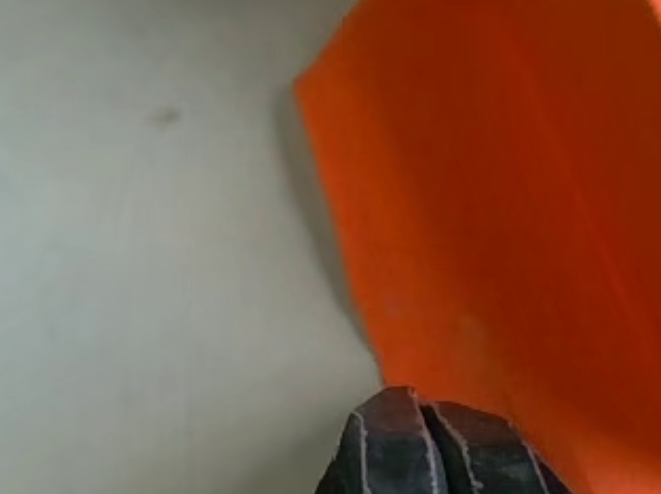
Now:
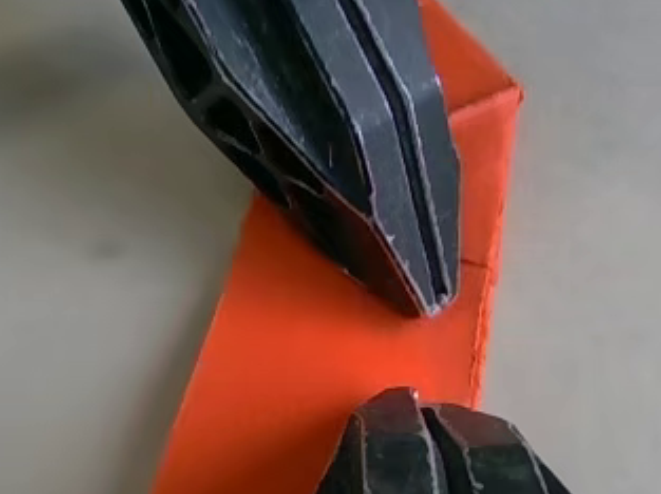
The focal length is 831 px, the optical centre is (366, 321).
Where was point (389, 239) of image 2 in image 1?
moved
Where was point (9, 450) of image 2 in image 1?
[101, 258]
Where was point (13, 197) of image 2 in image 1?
[89, 46]
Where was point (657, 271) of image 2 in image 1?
out of view
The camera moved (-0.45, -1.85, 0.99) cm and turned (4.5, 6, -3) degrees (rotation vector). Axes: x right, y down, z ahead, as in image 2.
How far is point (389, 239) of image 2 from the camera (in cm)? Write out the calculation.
Same point in image 1: it moved, so can't triangulate
Depth ≈ 10.4 cm
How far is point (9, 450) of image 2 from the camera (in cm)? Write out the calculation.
Same point in image 1: (101, 258)
Lens distortion: small
Without the rotation = (101, 258) rotated by (-4.5, -6, 3) degrees = (5, 306)
Disparity in y = 306 − 450 = -144 px
Pixels from centre = 306 − 321 = -15 px
Depth = (focal length × move down − pixels from centre × move ahead) ÷ disparity = (831 × (-1.85) − (-15) × 0.99) ÷ (-144) = (-1537.35 − (-14.85)) ÷ (-144) = -1522.5 ÷ (-144) = 10.6 cm
